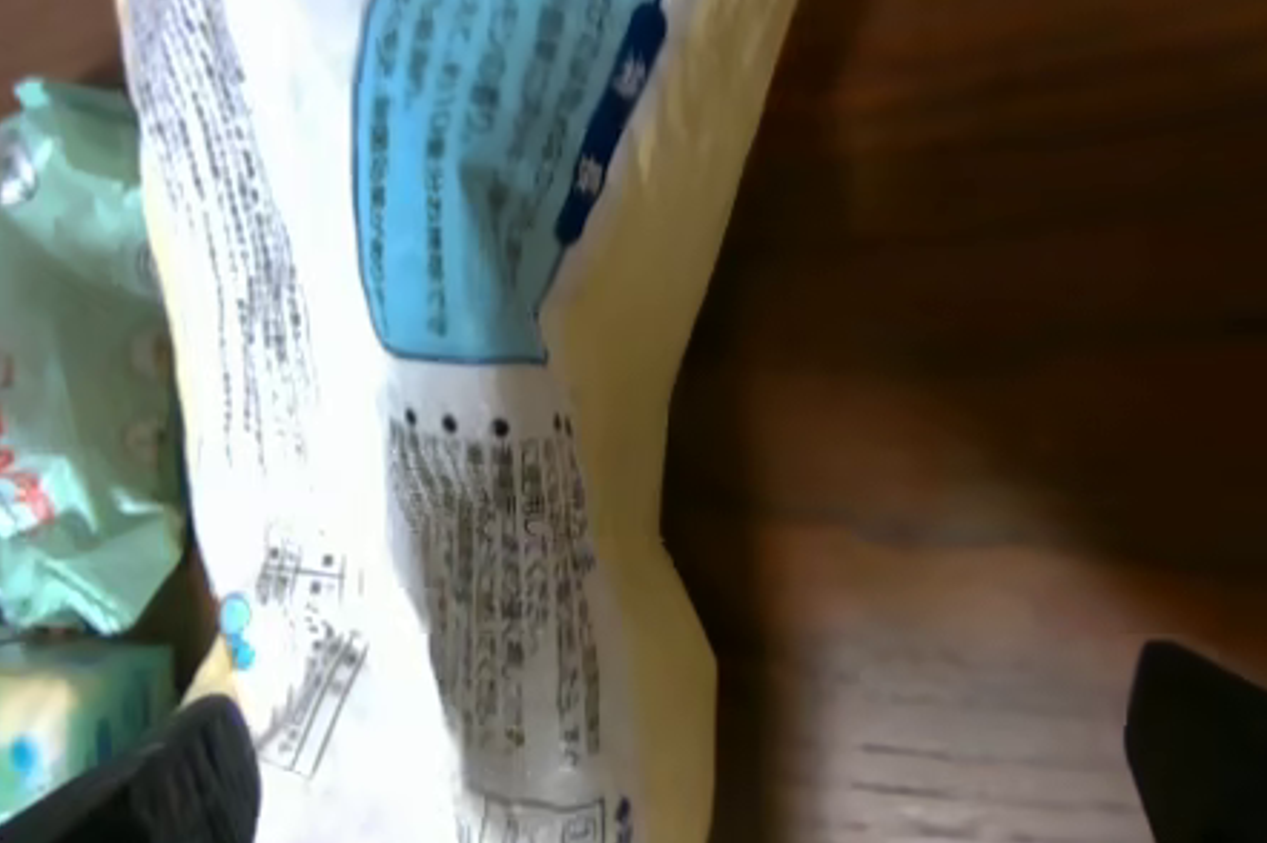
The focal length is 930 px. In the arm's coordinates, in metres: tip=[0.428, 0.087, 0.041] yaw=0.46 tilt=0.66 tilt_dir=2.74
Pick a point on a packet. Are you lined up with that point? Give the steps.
Packet: pixel (53, 440)
Spot straight below the gripper: (812, 659)
Gap right in the picture ≈ -0.133 m
Gap up in the picture ≈ 0.033 m
Picture right, in the arm's axes = (cos(yaw), sin(yaw)) = (cos(0.46), sin(0.46)) = (0.896, 0.444)
Picture up, in the arm's axes = (-sin(yaw), cos(yaw)) = (-0.444, 0.896)
Move = gap right × picture right + gap up × picture up = -0.133 × (0.896, 0.444) + 0.033 × (-0.444, 0.896) = (-0.134, -0.029) m
New position = tip + move = (0.428, 0.087) + (-0.134, -0.029) = (0.294, 0.058) m
Distance to move = √((-0.134)² + (-0.029)²) = 0.137 m
Lined up (within 0.02 m)? 0.137 ≥ 0.02, so no
